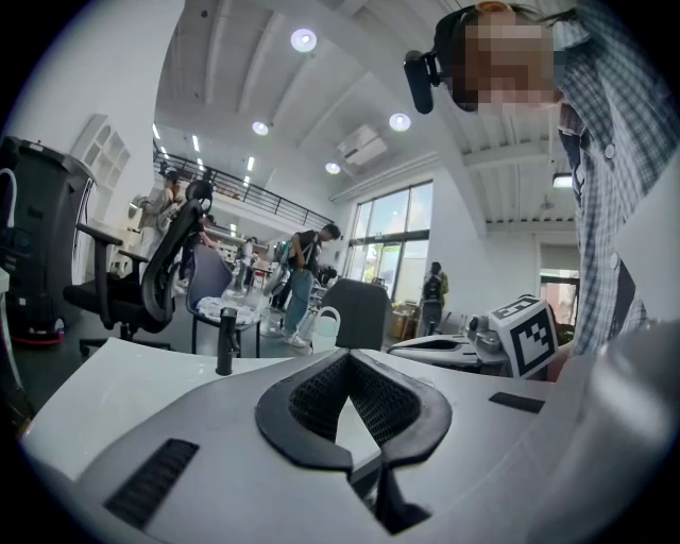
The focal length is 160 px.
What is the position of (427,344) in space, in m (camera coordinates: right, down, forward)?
(0.117, 0.104, 0.198)

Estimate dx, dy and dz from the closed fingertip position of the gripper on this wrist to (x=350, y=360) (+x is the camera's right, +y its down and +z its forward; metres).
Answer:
(-0.004, 0.004, -0.015)

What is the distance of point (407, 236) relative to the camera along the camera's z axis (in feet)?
13.166

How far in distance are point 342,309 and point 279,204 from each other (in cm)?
534.4

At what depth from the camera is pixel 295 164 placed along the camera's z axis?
4.927 meters

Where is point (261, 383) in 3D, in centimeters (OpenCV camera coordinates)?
(-3.8, 5.2, 6.1)

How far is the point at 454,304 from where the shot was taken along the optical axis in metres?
2.755

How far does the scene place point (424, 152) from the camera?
3389 millimetres

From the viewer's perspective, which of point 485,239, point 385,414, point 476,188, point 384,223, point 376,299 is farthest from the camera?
point 384,223

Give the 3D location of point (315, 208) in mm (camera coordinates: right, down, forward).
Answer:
(-1053, -2304, 5704)

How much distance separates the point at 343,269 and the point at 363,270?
77.0 centimetres

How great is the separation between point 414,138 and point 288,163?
4.063m

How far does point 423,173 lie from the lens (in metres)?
3.845

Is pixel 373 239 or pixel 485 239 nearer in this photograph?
pixel 485 239

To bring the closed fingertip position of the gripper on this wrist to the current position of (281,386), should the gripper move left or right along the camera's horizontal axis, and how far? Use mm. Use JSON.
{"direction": "left", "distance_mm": 36}

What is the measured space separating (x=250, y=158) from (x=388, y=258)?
17.606 ft

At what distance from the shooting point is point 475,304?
2473mm

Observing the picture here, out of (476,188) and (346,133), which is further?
(346,133)

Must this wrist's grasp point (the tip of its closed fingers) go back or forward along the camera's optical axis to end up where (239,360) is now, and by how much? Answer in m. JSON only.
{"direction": "forward", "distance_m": 0.293}

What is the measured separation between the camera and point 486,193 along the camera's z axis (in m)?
1.893

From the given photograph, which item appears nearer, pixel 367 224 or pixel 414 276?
pixel 414 276

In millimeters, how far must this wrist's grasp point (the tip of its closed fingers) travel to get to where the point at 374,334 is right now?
841

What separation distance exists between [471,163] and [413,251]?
262.0 centimetres

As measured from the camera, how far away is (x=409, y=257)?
3.888 metres

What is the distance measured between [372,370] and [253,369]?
483 mm

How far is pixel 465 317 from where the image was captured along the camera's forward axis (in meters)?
2.467

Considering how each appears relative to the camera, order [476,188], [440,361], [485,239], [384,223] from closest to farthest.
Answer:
[440,361], [476,188], [485,239], [384,223]
